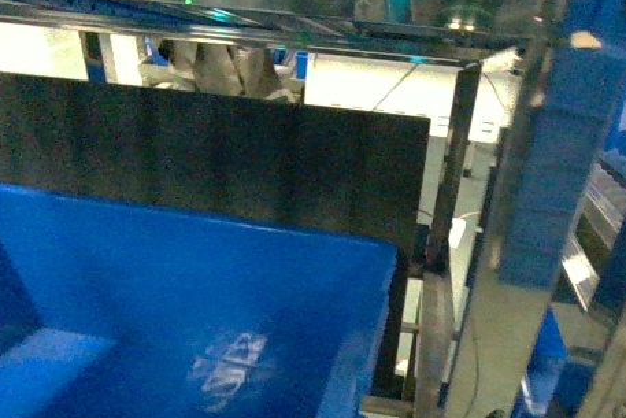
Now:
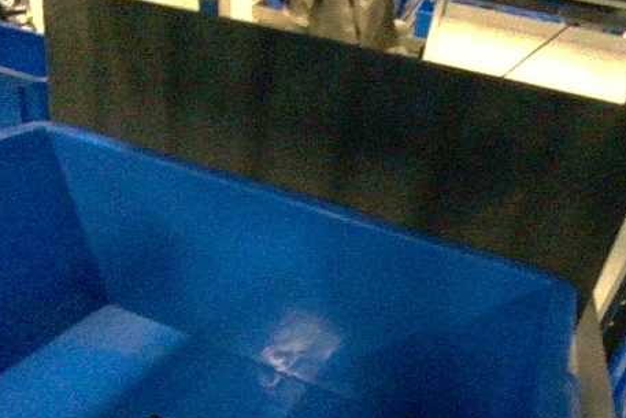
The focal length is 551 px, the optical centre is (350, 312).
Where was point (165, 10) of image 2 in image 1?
[62, 82]
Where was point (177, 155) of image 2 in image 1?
[86, 193]
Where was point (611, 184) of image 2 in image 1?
[405, 170]
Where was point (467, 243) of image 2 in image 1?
[318, 228]
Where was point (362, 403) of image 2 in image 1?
[264, 368]
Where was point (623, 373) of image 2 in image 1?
hidden
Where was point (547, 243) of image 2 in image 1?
[373, 219]
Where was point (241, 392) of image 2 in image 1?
[165, 374]
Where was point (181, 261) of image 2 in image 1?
[100, 277]
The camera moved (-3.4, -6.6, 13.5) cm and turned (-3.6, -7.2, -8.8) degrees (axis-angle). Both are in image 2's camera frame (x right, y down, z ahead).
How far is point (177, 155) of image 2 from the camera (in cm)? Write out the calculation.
Match in image 1: (86, 193)
Lens distortion: small
Corrected for the turn = (86, 193) rotated by (3.6, 7.2, 8.8) degrees = (186, 130)
Parallax in y = 130 − 155 = -25 px
Pixels from centre = 130 − 312 = -182 px
Depth = (focal length × move down − pixels from centre × move ahead) / parallax = (551 × (-6.6) − (-182) × 13.5) / (-25) = (-3636.6 − (-2457)) / (-25) = -1179.6 / (-25) = 47.2 cm
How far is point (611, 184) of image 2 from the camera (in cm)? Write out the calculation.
Match in image 1: (405, 170)
Lens distortion: small
Corrected for the turn = (405, 170) rotated by (3.6, 7.2, 8.8) degrees = (503, 145)
Parallax in x = 503 − 611 = -108 px
Pixels from centre = 503 − 350 = 153 px
Depth = (focal length × move right − pixels from centre × move ahead) / parallax = (551 × (-3.4) − 153 × 13.5) / (-108) = (-1873.4 − 2065.5) / (-108) = -3938.9 / (-108) = 36.5 cm
